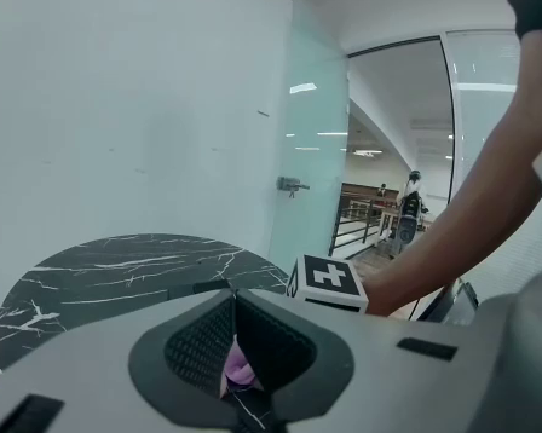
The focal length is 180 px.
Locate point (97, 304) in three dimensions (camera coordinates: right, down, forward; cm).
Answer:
(-36.5, 20.5, 27.0)

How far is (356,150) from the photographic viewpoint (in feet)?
14.233

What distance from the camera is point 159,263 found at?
0.512 m

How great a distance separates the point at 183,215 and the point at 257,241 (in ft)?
1.630

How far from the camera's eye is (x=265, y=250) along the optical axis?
121.0cm

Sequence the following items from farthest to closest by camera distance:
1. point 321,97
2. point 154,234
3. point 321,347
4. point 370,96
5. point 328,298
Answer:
point 370,96 > point 321,97 > point 154,234 > point 328,298 > point 321,347

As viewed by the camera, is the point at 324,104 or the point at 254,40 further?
the point at 324,104

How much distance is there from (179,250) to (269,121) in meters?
0.847

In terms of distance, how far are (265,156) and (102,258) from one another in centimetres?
92.6

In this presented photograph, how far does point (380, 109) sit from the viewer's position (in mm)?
2296

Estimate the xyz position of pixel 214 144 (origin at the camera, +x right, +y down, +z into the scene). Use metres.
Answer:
(-0.267, -0.354, 0.819)

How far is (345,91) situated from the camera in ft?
4.623

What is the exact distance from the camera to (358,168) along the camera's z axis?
474.6cm

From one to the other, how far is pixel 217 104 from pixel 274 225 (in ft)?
2.597

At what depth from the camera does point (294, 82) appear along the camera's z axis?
1.038 meters

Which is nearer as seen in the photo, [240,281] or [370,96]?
[240,281]

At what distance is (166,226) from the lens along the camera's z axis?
76.2 centimetres

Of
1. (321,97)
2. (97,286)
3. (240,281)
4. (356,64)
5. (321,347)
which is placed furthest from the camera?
(356,64)

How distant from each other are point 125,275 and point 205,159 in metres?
0.615

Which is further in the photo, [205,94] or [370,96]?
[370,96]

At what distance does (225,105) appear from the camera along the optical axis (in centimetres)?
80.1

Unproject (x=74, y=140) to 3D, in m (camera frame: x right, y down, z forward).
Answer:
(-0.747, -0.289, 0.419)

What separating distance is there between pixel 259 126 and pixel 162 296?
935 mm
